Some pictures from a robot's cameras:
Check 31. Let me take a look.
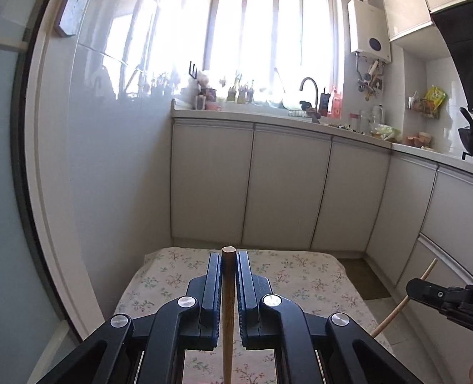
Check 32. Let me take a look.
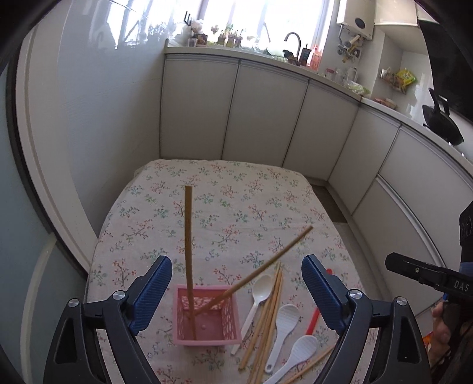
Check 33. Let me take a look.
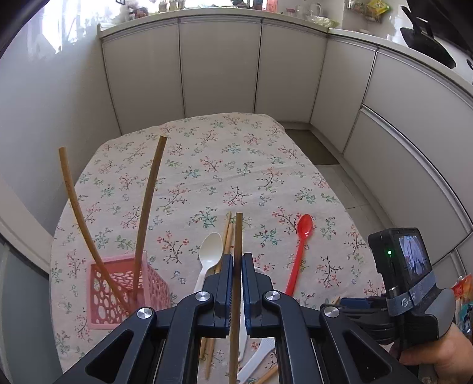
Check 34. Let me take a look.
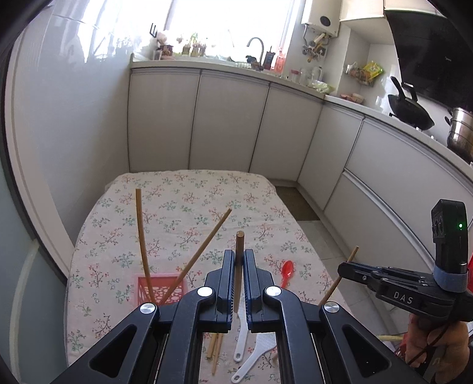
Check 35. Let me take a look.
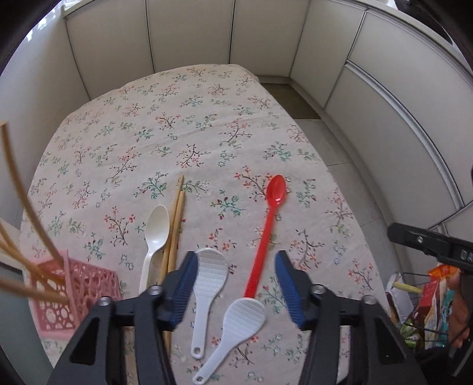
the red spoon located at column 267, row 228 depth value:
22.7 centimetres
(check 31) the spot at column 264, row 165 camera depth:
108.2 centimetres
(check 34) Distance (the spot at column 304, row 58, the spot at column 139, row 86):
142.0 centimetres
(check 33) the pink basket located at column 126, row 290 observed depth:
21.1 centimetres
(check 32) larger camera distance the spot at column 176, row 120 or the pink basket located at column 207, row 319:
the spot at column 176, row 120
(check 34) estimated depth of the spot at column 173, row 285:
23.2 centimetres
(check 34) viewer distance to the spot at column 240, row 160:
122.2 centimetres
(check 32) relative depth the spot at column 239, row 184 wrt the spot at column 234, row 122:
-39.9 centimetres
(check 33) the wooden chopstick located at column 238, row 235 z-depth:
13.3 centimetres
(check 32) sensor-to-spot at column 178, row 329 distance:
17.3 centimetres
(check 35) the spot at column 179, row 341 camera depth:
16.4 centimetres
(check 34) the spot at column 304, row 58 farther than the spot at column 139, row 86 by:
51.0 centimetres
